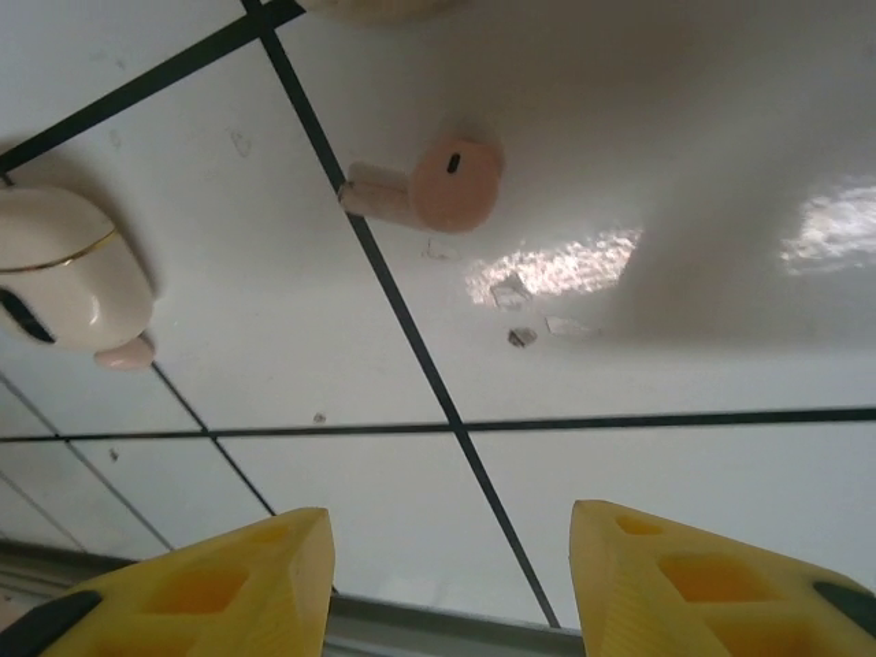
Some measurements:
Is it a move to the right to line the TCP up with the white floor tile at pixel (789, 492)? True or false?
true

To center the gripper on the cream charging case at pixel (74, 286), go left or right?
left

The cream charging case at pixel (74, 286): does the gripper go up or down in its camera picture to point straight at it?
up

